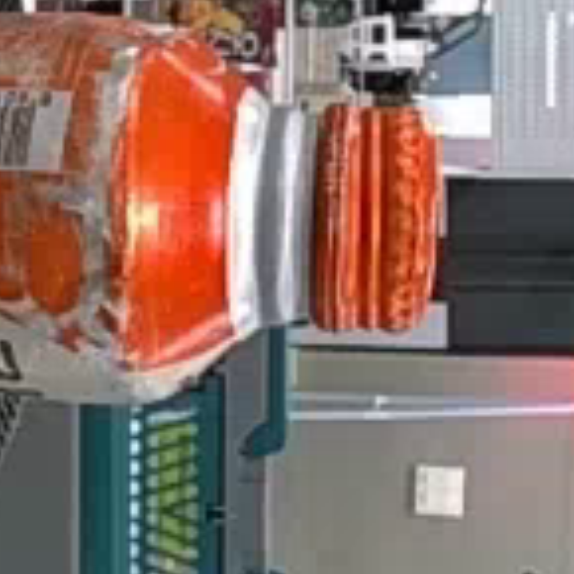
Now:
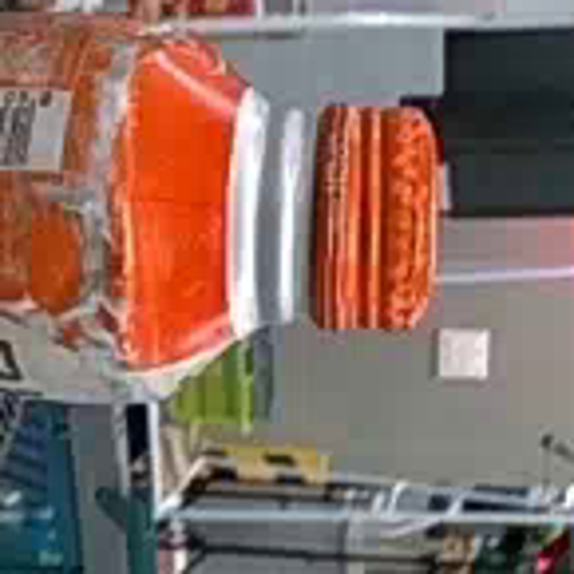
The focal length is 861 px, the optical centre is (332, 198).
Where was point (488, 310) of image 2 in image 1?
[465, 447]
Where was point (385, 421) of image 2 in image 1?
[360, 559]
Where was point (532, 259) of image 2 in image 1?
[508, 397]
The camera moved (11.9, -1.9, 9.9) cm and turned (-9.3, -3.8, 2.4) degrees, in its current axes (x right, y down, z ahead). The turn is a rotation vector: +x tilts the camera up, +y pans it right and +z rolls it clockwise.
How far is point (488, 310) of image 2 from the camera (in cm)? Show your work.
Match in image 1: (465, 447)
Lens distortion: small
With the camera's turn undone = (465, 447) rotated by (9.3, 3.8, -2.4) degrees = (526, 296)
Shift in x = 526 − 488 = 38 px
Pixels from centre = 526 − 332 = 194 px
Depth = (focal length × move right − pixels from centre × move ahead) / shift = (861 × 11.9 − 194 × 9.9) / 38 = (10245.9 − 1920.6) / 38 = 8325.3 / 38 = 219.1 cm
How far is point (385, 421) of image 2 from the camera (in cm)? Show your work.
Match in image 1: (360, 559)
Lens distortion: small
With the camera's turn undone = (360, 559) rotated by (9.3, 3.8, -2.4) degrees = (426, 403)
Shift in x = 426 − 385 = 41 px
Pixels from centre = 426 − 332 = 94 px
Depth = (focal length × move right − pixels from centre × move ahead) / shift = (861 × 11.9 − 94 × 9.9) / 41 = (10245.9 − 930.6) / 41 = 9315.3 / 41 = 227.2 cm
